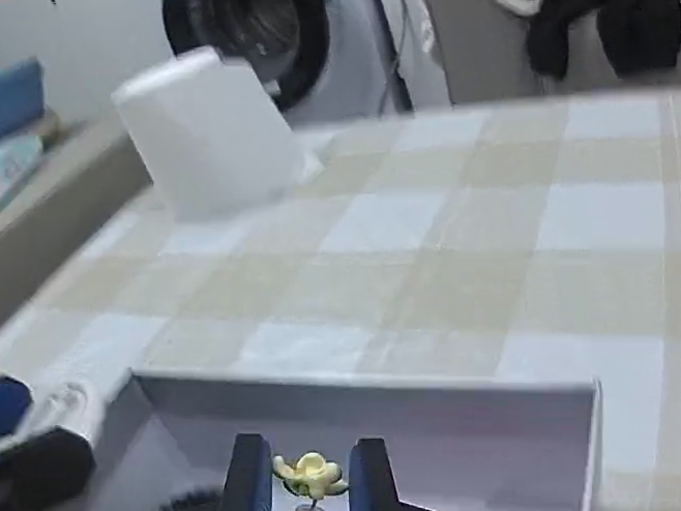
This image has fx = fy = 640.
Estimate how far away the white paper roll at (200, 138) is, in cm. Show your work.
Real size ~ 11.8 cm
Opposite edges: (148, 169), (270, 99)
Size in pixels = sqrt((270 - 148)**2 + (169 - 99)**2) = 141 px
Distance = focal length * real size / size in pixels = 640 * 11.8 / 141 = 53.6 cm
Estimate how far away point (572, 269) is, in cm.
31.7
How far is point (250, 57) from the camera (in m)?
1.515
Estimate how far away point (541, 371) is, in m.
0.268
